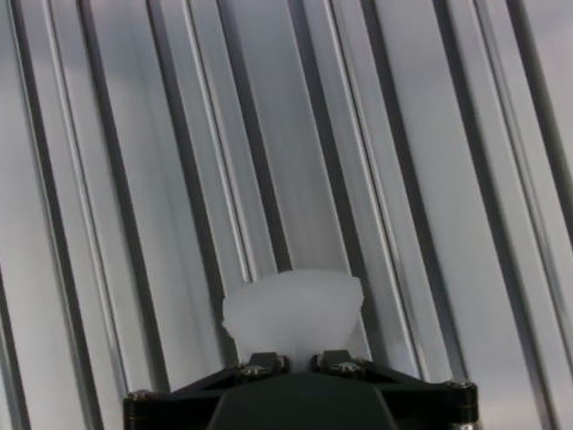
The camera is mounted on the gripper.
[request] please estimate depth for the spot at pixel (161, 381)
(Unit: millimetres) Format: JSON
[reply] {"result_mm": 299}
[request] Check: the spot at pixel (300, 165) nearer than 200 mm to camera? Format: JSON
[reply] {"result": false}
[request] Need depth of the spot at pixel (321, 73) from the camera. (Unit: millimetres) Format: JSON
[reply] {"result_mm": 308}
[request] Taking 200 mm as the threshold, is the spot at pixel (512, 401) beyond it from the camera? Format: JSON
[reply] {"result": true}
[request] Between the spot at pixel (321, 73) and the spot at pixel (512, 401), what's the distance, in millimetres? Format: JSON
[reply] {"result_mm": 208}
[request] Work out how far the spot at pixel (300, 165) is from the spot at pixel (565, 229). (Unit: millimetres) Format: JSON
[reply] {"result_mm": 149}
